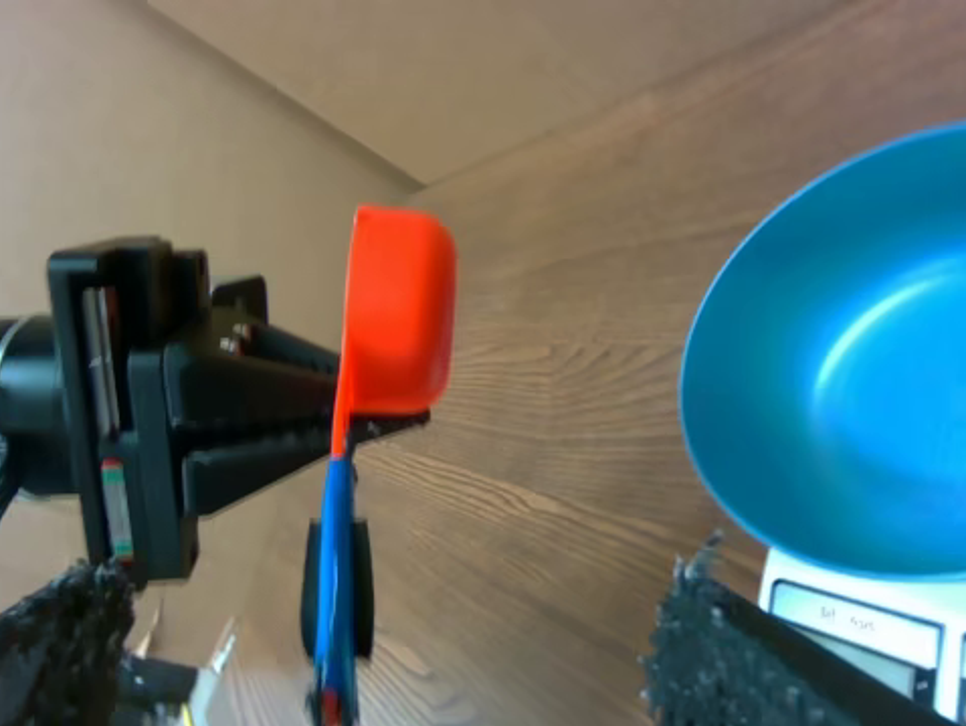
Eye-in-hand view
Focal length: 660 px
Between the scoop near <399, 300> and the blue bowl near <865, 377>, which lies closer to the gripper fingers? The scoop
Relative to my fingertips, how far to the side is the scale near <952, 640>? Right 207 mm
Vertically, in the tool's frame, how far is it from the tool tip's line to the scale? Down 126 mm
